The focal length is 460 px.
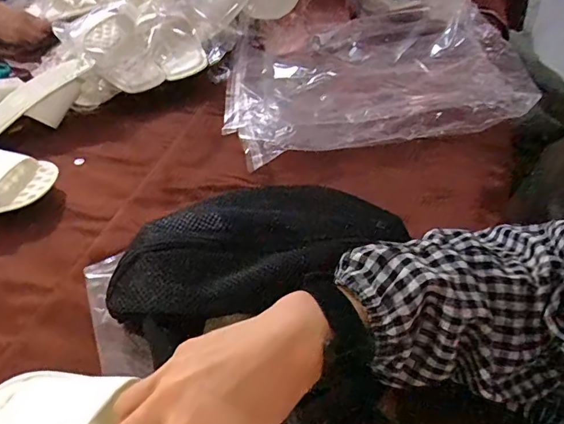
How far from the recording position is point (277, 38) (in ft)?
2.469

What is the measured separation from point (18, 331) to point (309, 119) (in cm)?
39.6

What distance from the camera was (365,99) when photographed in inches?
24.40

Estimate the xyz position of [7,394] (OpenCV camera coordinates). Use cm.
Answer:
(-21.7, 14.5, 36.5)

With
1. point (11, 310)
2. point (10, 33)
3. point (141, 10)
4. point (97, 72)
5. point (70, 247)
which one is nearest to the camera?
point (11, 310)

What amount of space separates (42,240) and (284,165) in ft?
0.937

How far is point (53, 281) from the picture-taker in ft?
1.512

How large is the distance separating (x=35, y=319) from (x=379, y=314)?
12.88 inches

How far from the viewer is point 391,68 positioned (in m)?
0.640

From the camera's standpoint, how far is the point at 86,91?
0.742 m

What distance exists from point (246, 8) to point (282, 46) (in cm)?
8.1

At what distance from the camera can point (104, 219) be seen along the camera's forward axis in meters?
0.524

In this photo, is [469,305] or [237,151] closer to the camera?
[469,305]

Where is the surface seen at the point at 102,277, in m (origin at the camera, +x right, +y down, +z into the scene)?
(-0.176, 0.064, 0.451)

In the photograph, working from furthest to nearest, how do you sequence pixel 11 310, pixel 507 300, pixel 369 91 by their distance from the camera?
pixel 369 91
pixel 11 310
pixel 507 300

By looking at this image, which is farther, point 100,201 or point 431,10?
point 431,10

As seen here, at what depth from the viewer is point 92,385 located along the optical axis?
0.349 meters

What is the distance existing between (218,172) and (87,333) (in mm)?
235

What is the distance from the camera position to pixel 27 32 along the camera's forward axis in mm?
872

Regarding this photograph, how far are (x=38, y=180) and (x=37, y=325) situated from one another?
20.5 centimetres

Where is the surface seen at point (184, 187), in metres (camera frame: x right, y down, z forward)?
(-0.116, -0.029, 0.549)

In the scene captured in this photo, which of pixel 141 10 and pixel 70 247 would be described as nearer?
pixel 70 247

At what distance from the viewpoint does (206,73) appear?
2.476 feet
